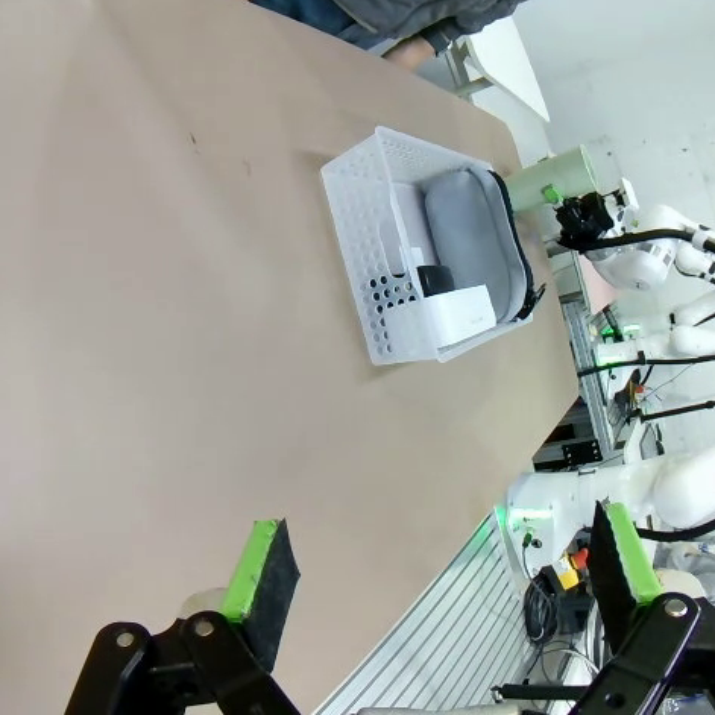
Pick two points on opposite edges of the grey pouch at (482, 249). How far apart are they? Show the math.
True size ≈ 18.9 cm
Edge pixels: (451, 171), (510, 321)
Size in pixels = √((510 - 451)² + (321 - 171)²) = 161 px
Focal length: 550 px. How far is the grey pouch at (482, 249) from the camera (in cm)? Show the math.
Depth = focal length × true size / size in pixels = 550 × 18.9 / 161 = 64.6 cm
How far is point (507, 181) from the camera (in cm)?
95.4
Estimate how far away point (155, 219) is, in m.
0.328
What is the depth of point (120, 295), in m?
0.298
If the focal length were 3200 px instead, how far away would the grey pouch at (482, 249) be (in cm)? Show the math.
Depth = focal length × true size / size in pixels = 3200 × 18.9 / 161 = 375.7 cm
